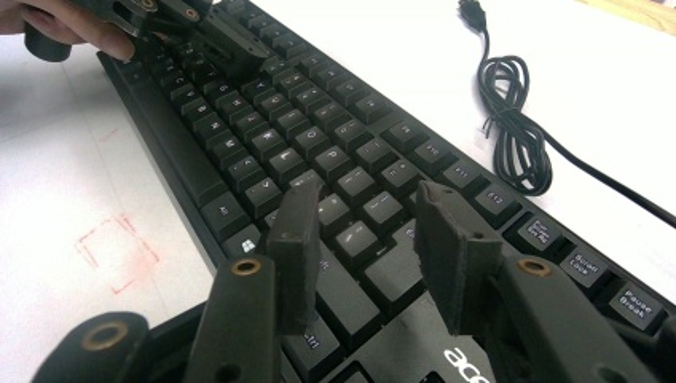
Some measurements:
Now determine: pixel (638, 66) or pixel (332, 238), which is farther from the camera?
Pixel (638, 66).

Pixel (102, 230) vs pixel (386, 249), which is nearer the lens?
Pixel (386, 249).

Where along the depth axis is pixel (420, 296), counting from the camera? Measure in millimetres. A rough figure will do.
Approx. 135 mm.

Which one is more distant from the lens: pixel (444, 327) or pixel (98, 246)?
Pixel (98, 246).

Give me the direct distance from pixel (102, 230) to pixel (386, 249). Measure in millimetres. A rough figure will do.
Approx. 148 mm.

